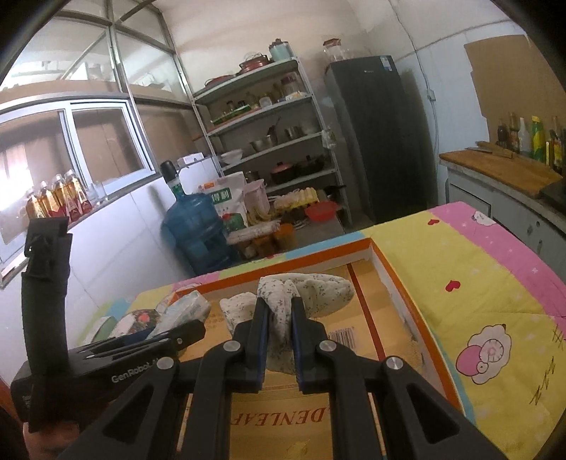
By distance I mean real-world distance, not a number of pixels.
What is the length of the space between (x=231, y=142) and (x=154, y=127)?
856 mm

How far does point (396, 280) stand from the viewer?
0.18 m

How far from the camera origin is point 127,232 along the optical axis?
2.363 ft

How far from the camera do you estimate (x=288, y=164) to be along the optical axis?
1.92 metres

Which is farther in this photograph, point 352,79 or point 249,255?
point 352,79

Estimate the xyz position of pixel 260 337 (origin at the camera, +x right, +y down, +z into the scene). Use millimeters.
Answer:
(-8, 36, 82)

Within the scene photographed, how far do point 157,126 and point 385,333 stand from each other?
72.44 inches

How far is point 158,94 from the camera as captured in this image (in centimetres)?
125.1

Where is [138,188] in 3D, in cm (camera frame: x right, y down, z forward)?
(-66.4, -27.6, 83.0)

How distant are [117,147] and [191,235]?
67.2cm

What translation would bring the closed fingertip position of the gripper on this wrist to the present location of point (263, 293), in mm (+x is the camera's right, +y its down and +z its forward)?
(-11, -11, -9)

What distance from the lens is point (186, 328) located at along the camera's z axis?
15.5 cm

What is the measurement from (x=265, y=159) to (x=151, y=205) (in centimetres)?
135.6

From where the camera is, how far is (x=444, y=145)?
1.24 m

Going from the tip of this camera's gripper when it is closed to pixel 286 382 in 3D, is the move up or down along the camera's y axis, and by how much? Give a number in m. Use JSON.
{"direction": "down", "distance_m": 0.080}

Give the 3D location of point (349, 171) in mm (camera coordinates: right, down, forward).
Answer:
(671, -737, 1953)

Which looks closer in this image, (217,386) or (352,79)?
(217,386)

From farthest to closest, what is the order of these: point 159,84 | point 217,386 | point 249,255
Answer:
point 159,84 → point 249,255 → point 217,386

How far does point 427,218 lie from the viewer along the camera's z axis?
0.29 m

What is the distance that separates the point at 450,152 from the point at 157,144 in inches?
71.64

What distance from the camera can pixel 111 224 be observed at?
64.1cm

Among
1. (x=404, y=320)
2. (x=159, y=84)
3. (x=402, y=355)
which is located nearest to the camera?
(x=402, y=355)

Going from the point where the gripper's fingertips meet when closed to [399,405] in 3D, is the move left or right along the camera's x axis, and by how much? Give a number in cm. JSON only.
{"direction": "right", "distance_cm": 3.3}

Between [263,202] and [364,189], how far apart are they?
0.95m

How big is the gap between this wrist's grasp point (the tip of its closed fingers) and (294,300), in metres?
0.02

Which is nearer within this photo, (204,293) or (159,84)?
(204,293)

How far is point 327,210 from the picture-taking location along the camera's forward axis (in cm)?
111.5
